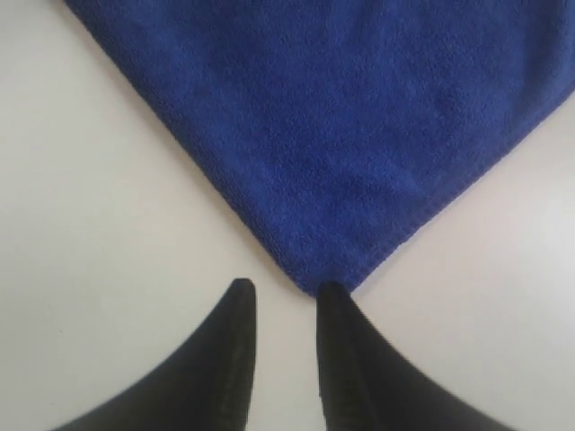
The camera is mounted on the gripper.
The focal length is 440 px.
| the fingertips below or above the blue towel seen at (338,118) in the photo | Below. |
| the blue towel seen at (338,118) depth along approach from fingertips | 0.11m. |
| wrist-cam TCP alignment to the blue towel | 0.03m right and 0.03m up. |
